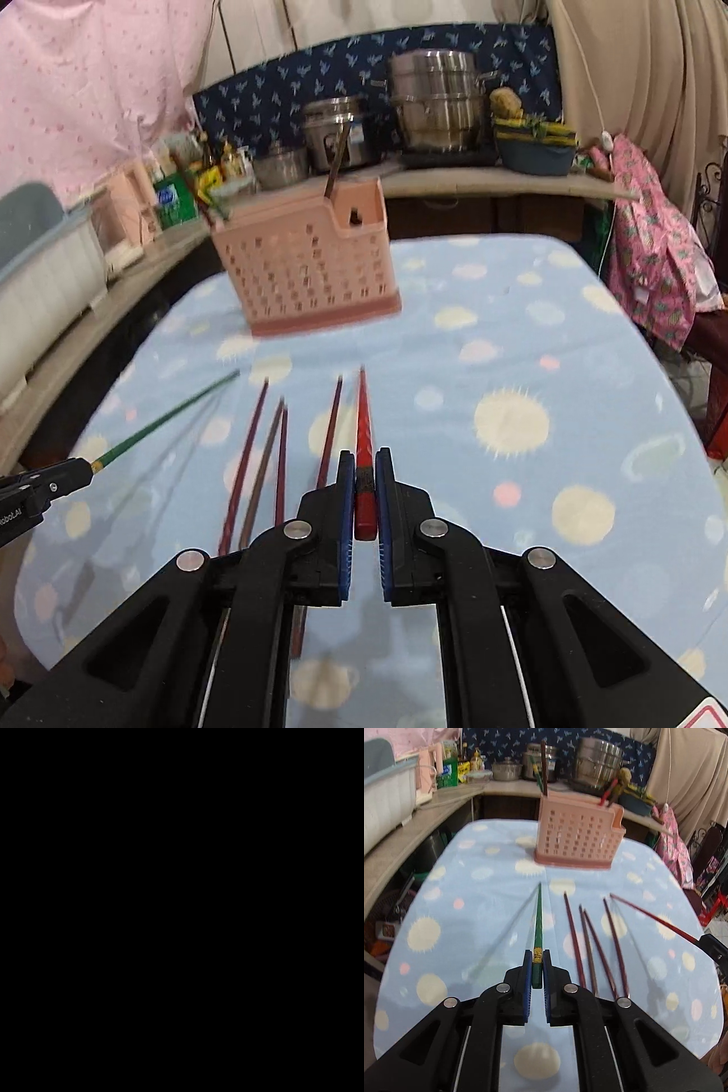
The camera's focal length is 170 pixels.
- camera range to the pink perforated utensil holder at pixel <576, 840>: 0.319 m
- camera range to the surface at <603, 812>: 0.271 m
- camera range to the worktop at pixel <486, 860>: 0.344 m
